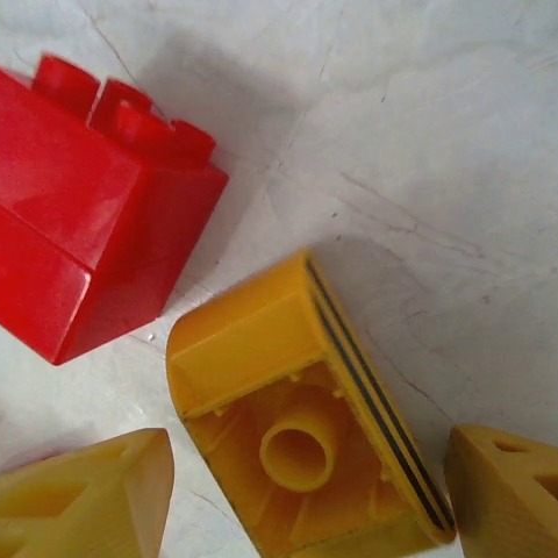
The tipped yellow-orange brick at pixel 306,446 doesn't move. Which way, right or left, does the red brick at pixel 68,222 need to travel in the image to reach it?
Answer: right
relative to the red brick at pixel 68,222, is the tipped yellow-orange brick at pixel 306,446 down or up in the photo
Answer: down
